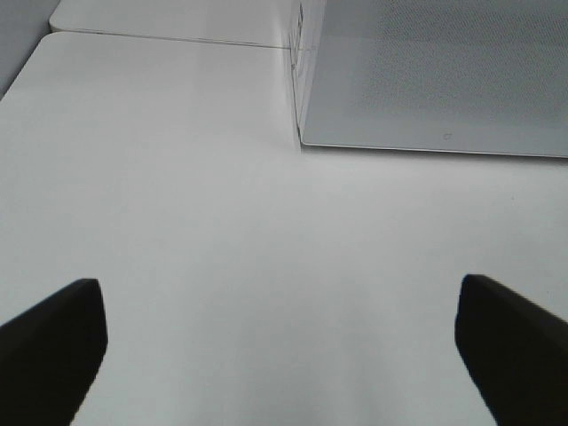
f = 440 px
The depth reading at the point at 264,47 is 0.689 metres.
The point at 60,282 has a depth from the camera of 0.380 metres.
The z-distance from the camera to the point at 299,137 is 0.543 metres.
